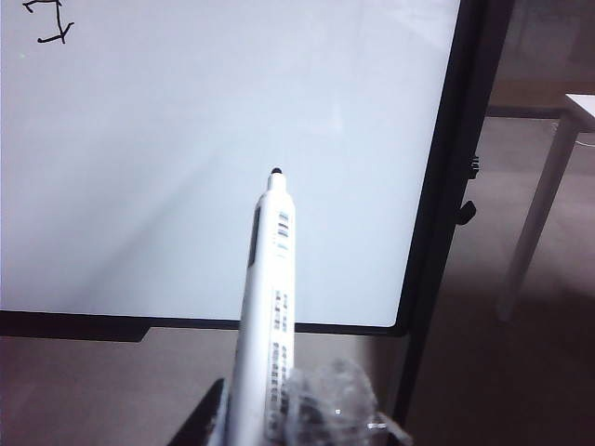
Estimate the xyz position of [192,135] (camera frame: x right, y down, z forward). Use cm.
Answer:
(-10.3, -8.1, 39.8)

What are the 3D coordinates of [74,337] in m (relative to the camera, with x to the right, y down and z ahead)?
(-0.273, 0.139, 0.510)

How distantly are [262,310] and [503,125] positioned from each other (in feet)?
9.944

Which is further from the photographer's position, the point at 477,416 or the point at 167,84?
the point at 477,416

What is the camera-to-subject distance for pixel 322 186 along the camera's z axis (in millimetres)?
424

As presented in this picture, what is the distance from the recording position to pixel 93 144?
1.333ft

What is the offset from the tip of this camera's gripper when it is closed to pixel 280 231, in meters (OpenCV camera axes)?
(0.002, -0.034, 0.040)

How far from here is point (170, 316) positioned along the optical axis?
1.724ft

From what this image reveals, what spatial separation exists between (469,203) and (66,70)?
1.320 feet

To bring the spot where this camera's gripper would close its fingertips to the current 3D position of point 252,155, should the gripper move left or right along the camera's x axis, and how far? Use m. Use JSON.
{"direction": "left", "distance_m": 0.040}

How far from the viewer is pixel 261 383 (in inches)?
3.78

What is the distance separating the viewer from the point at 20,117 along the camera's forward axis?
15.50 inches

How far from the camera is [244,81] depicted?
1.215 feet

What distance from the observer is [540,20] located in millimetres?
2325

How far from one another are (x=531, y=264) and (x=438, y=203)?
57.82 inches

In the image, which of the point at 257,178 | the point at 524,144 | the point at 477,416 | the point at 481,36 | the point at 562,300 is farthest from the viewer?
the point at 524,144

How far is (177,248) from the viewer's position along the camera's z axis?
47.0cm

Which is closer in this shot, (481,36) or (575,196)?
(481,36)

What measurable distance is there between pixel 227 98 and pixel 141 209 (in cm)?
15.5

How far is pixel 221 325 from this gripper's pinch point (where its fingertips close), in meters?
0.455

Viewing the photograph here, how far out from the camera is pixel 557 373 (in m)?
1.265

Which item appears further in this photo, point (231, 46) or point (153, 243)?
point (153, 243)

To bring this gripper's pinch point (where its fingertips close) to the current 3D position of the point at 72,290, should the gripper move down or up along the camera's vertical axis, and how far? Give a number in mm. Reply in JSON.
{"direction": "down", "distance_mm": 45}

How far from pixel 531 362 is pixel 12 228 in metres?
1.378

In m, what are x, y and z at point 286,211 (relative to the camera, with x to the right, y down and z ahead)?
(-0.006, -0.004, 0.145)

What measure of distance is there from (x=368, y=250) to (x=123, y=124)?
0.277 metres

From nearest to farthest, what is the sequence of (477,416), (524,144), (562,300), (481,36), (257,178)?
(481,36) < (257,178) < (477,416) < (562,300) < (524,144)
